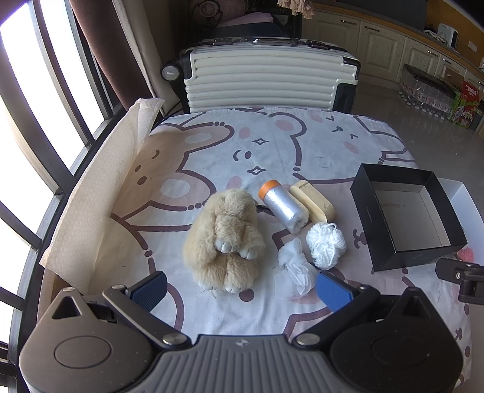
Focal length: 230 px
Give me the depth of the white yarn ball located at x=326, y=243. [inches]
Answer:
Close to 12.1in.
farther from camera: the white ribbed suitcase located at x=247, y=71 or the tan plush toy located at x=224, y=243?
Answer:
The white ribbed suitcase is further.
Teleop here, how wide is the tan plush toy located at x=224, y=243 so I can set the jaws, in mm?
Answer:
105mm or so.
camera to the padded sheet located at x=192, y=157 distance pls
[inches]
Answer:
The depth is 19.4in.
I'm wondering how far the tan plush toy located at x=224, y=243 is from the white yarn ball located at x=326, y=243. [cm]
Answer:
About 14.6cm apart.
